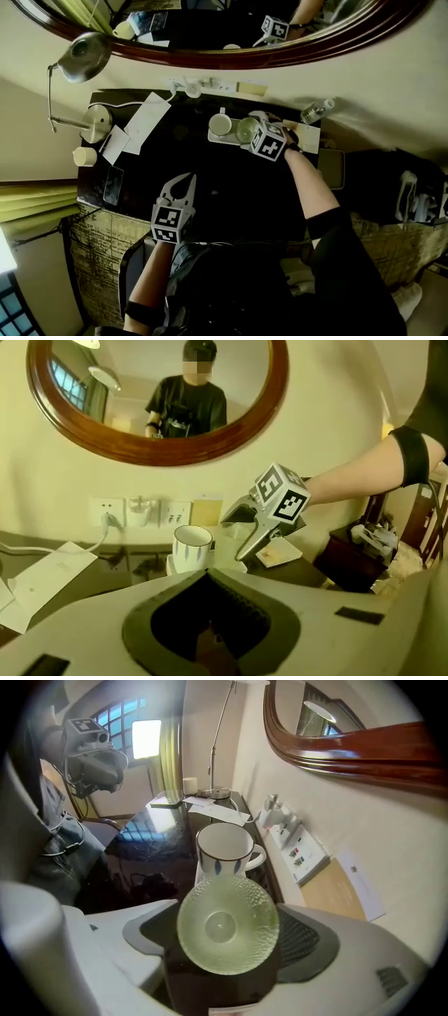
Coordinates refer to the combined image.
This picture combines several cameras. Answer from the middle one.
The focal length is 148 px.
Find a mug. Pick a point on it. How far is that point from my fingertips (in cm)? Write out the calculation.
Where the fingertips would meet: at (214, 562), depth ≈ 11.0 cm
Mug: at (190, 547), depth ≈ 26.1 cm
Forward = object depth - fingertip depth = 26.1 - 11.0 = 15.1 cm
Right of the fingertips ≈ -3.3 cm
Down from the fingertips ≈ 4.2 cm
Total distance = sqrt(forward^2 + right^2 + down^2) = sqrt(15.1^2 + (-3.3)^2 + 4.2^2) = 16.0 cm
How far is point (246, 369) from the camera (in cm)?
36.7
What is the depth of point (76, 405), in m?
0.254
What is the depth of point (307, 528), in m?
0.755
